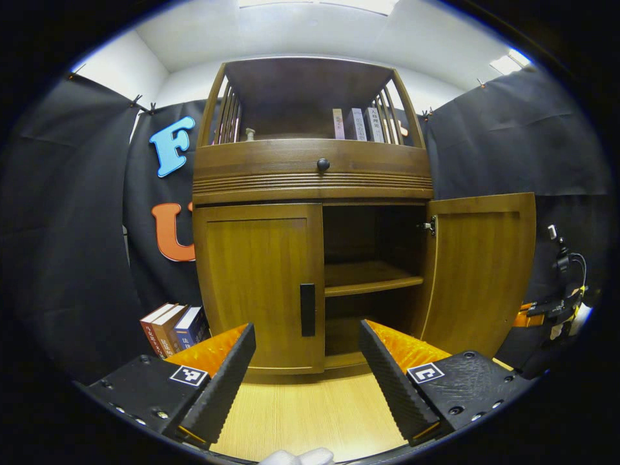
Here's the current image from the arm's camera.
depth from camera for the surface at (x=265, y=204)
(in inches) No need to be exact. Just the number.
Answer: 15
Say which is nearer to the lens: the surface at (x=438, y=365) or the surface at (x=394, y=192).
Answer: surface at (x=438, y=365)
Need the closer of the surface at (x=290, y=259) and the surface at (x=423, y=104) to the camera.
Answer: surface at (x=290, y=259)
